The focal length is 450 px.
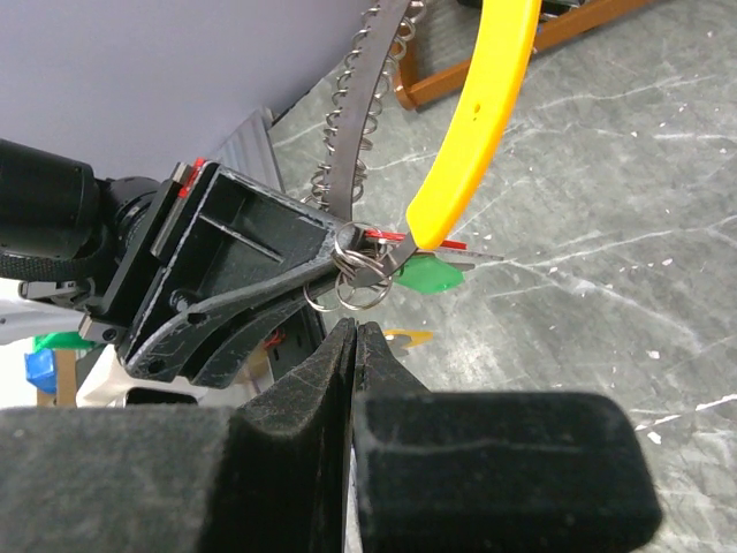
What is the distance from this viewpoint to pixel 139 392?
22.4cm

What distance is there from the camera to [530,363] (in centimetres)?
38.3

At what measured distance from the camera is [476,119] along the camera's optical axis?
0.12 meters

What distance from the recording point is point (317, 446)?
46mm

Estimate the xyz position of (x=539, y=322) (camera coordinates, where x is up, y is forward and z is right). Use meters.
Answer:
(-0.041, 0.385, 0.138)

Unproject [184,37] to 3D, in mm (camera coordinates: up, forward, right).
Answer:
(280, 532, -228)

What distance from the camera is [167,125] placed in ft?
2.08

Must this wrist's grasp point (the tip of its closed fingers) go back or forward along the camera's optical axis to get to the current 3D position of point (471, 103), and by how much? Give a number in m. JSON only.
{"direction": "back", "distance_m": 0.028}

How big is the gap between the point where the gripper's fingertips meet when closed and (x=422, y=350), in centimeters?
30.4

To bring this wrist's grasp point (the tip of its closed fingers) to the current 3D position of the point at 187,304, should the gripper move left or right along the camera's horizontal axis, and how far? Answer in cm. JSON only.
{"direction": "left", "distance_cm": 7.7}

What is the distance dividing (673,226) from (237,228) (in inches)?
12.54

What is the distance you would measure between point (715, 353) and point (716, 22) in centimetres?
25.3

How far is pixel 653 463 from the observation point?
1.057ft

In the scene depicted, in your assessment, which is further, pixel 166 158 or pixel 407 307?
pixel 166 158

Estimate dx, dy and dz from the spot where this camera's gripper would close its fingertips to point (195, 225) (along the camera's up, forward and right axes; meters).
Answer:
(0.038, 0.047, -0.076)

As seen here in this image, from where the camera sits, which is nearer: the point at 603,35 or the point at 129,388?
the point at 129,388

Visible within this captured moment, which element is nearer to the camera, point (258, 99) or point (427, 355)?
point (427, 355)

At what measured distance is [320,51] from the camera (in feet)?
1.98

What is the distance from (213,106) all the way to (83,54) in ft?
0.53

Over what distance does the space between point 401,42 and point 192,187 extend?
10.6cm

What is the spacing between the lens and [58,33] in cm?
48.4

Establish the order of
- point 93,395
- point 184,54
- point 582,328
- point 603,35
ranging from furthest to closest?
point 184,54 → point 603,35 → point 582,328 → point 93,395

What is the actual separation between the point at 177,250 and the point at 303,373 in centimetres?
12.6

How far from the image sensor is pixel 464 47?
1.552 ft

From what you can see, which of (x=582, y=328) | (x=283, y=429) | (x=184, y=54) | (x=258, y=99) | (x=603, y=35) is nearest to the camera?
(x=283, y=429)

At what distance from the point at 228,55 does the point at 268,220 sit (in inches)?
18.88

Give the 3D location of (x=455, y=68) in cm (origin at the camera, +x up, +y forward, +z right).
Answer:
(20.0, 44.1, 7.7)
